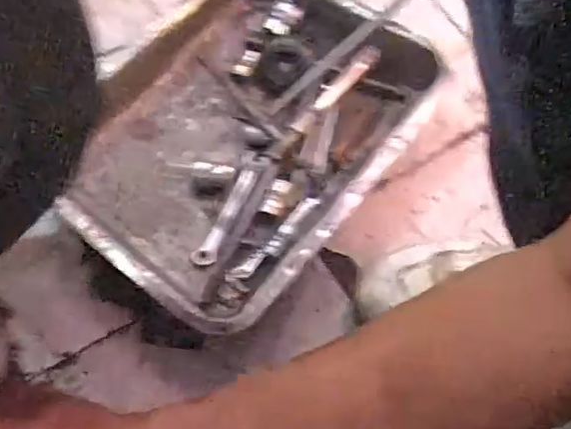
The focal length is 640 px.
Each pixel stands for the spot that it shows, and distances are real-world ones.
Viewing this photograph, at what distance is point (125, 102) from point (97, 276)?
0.638 ft

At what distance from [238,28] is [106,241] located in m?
0.303

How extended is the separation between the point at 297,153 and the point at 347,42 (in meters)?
0.143

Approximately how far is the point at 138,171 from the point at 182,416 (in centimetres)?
36.5

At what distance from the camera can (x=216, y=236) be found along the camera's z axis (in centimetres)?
62.8

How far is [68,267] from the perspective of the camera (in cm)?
63.0

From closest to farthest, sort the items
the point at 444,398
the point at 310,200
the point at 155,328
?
1. the point at 444,398
2. the point at 155,328
3. the point at 310,200

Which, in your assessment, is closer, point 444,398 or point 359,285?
point 444,398

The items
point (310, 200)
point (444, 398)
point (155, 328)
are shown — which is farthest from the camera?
point (310, 200)

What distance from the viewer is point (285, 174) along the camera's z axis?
25.69 inches

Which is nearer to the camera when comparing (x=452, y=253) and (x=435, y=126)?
(x=452, y=253)

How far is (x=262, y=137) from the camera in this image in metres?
0.667

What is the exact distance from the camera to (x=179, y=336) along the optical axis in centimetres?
59.0

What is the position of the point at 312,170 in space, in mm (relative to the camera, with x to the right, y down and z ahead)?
(28, -45, 661)

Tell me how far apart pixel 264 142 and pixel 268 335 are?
0.201m

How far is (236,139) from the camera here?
0.681 meters

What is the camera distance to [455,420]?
0.339m

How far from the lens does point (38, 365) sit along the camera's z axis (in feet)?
1.907

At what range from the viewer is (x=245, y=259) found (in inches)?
24.25

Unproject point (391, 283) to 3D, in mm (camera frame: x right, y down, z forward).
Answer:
(96, 63, 589)

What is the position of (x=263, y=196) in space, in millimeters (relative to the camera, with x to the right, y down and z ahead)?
(-23, -18, 635)

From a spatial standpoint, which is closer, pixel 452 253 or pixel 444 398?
pixel 444 398

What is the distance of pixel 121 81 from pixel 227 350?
0.298 m
